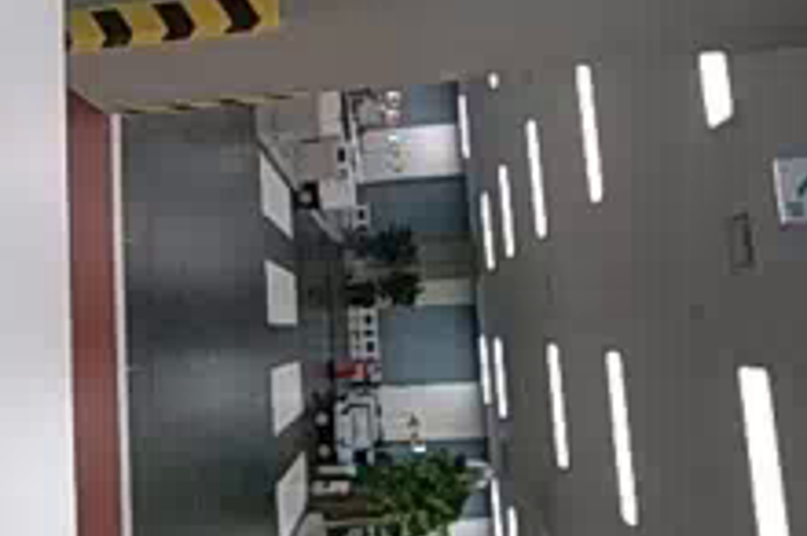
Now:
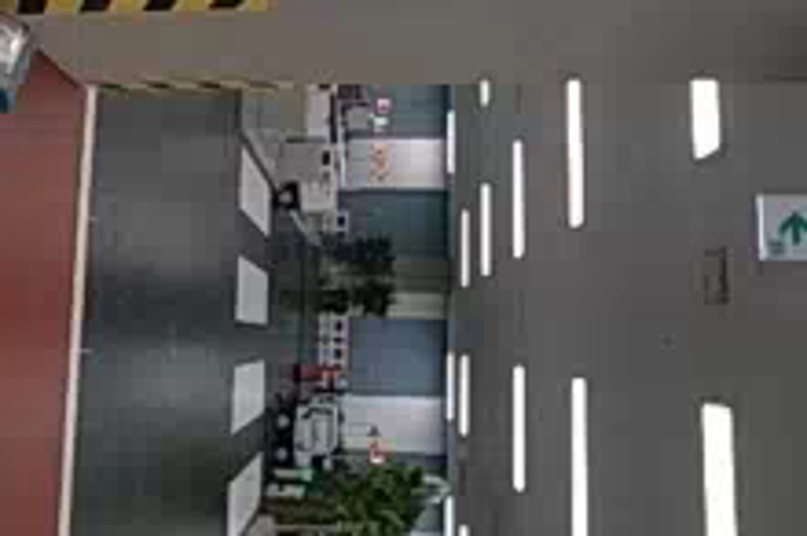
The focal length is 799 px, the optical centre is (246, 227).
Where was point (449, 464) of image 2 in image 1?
[491, 447]
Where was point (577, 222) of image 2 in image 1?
[597, 198]
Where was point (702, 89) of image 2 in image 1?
[710, 62]
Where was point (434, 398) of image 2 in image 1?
[470, 382]
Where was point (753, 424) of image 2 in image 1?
[794, 386]
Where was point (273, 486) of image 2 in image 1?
[319, 483]
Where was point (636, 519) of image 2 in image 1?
[683, 487]
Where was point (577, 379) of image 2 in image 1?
[612, 353]
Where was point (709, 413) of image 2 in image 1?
[746, 377]
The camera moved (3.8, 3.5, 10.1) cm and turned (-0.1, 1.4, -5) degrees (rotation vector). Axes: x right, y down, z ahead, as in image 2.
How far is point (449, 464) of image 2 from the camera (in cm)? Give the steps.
In image 1: (491, 447)
Lens distortion: small
Corrected for the turn = (491, 447) rotated by (0.1, -1.4, 5) degrees = (450, 464)
Disparity in x = 450 − 449 = 1 px, too small to triangulate
Estimated depth ≈ 1146.7 cm
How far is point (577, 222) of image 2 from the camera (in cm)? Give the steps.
In image 1: (597, 198)
Lens distortion: small
Corrected for the turn = (597, 198) rotated by (0.1, -1.4, 5) degrees = (575, 226)
Disparity in y = 226 − 222 = 4 px, too small to triangulate
Estimated depth ≈ 617.9 cm
